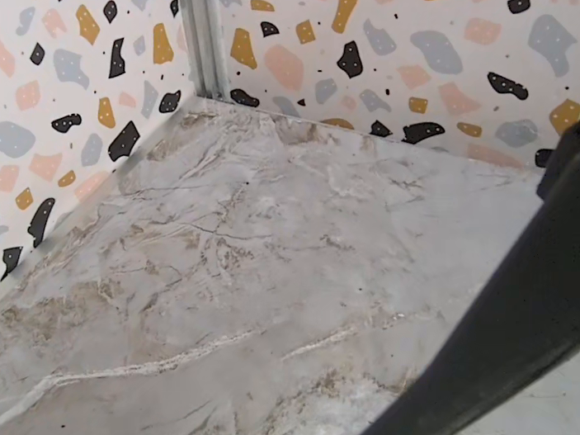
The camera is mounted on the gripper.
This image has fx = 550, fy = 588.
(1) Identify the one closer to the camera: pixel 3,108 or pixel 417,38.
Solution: pixel 3,108
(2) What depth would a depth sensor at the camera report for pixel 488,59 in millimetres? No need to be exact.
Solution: ~635 millimeters
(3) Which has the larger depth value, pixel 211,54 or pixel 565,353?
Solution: pixel 211,54
